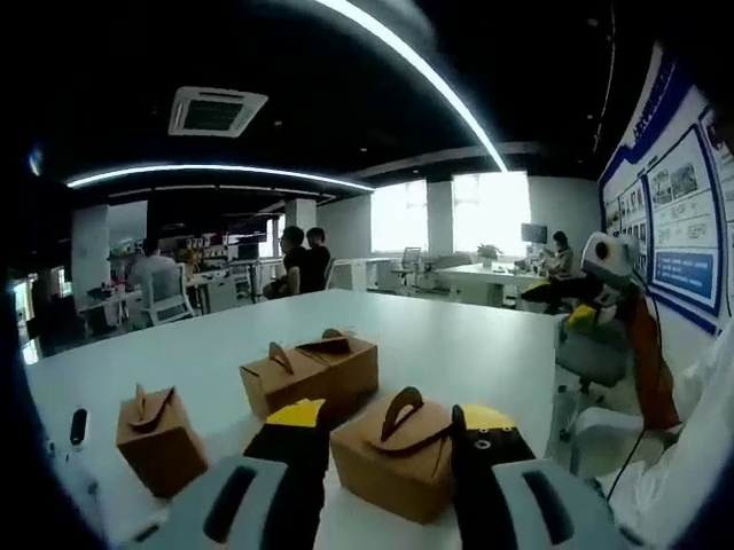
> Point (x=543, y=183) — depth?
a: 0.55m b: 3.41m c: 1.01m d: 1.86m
b
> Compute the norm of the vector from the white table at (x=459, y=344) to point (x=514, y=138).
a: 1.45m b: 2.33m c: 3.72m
c
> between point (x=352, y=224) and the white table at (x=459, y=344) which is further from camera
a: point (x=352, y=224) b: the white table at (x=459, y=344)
a
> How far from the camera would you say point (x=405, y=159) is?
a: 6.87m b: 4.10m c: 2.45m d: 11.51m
b
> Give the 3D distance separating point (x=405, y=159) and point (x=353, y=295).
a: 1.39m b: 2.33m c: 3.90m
c
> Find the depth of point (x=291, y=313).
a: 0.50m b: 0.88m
b
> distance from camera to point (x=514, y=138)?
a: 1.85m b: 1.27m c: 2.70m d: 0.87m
c
